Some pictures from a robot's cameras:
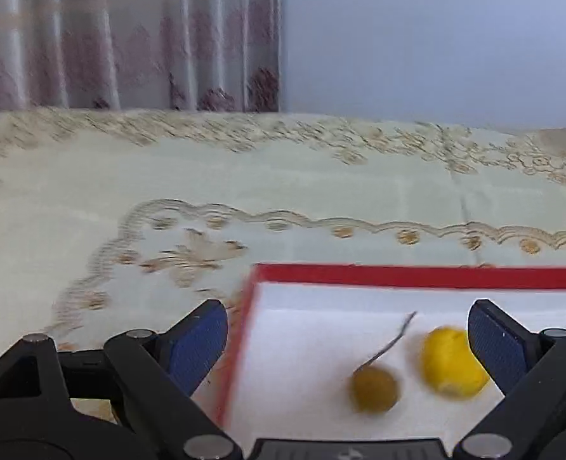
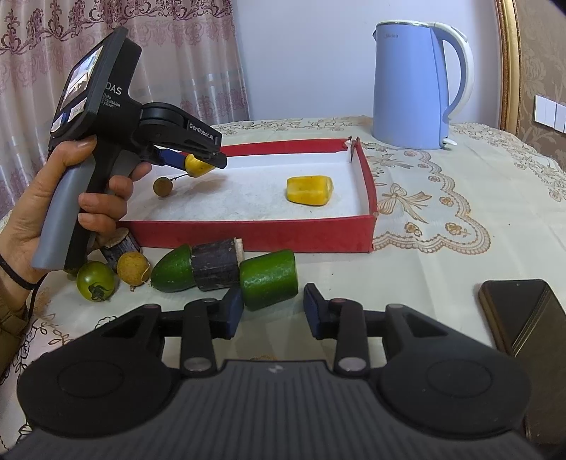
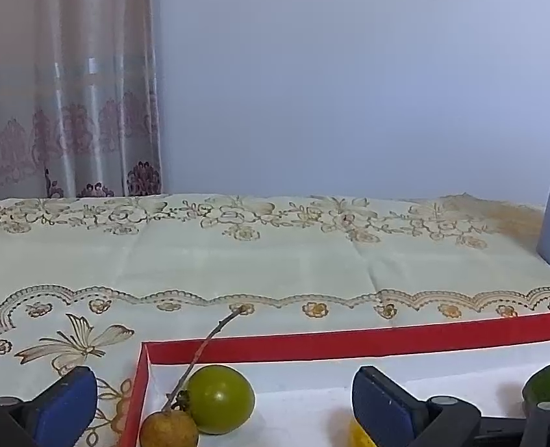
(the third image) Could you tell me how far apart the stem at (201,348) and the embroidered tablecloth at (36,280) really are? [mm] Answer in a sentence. The 3D distance between the stem at (201,348) and the embroidered tablecloth at (36,280) comes to 204 millimeters.
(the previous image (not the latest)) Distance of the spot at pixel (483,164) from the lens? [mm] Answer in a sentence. The photo places the spot at pixel (483,164) at a depth of 325 millimeters.
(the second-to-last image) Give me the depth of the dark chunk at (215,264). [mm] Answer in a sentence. Along the camera's viewing axis, the dark chunk at (215,264) is 174 millimeters out.
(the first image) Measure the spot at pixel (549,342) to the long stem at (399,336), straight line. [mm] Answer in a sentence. A string stretched from the spot at pixel (549,342) to the long stem at (399,336) would measure 197 millimeters.
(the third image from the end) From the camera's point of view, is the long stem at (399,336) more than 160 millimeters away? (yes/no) Yes.
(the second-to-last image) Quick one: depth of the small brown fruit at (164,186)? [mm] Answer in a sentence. Measured from the camera, the small brown fruit at (164,186) is 319 millimeters away.
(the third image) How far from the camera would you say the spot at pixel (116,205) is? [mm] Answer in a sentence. Looking through the camera, the spot at pixel (116,205) is about 542 millimeters away.
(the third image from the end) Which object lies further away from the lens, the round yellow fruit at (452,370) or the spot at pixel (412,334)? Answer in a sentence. Looking at the round yellow fruit at (452,370) and the spot at pixel (412,334), the one further back is the spot at pixel (412,334).
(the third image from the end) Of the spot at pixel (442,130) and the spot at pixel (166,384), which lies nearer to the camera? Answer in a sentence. Depth-wise, of the spot at pixel (442,130) and the spot at pixel (166,384), the nearer is the spot at pixel (166,384).
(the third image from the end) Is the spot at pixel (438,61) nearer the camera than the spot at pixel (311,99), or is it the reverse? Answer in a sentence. Of the spot at pixel (438,61) and the spot at pixel (311,99), the shallower in depth is the spot at pixel (438,61).
